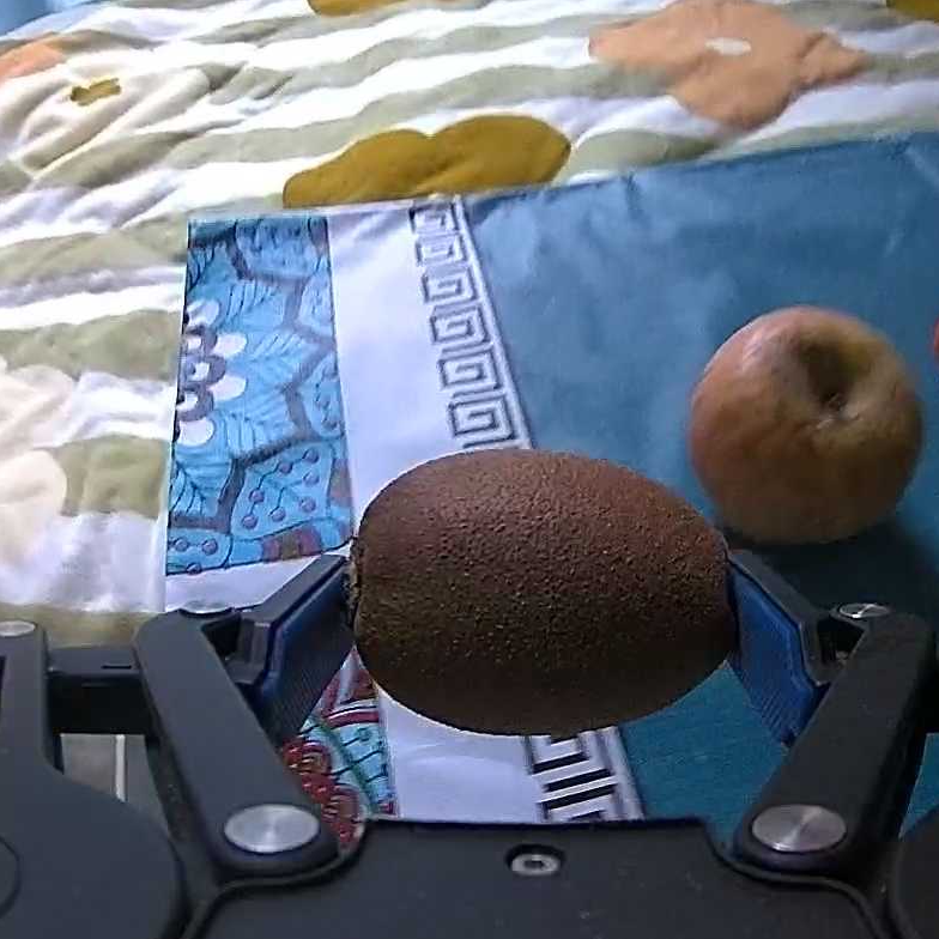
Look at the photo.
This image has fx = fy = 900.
Input: Once the picture is given a quarter turn to the right, is the apple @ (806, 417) positioned higher or lower than the kiwi?
Output: Lower
Input: Is `depth(the apple) - depth(the kiwi)` positive or negative?
Output: Positive
Input: Which direction should the apple be nudged, left or right, to bring it sideways toward the kiwi in the picture?
Output: Left
Input: If both were identical tools, which would look smaller to this wrist camera, the kiwi or the apple?
Output: The apple
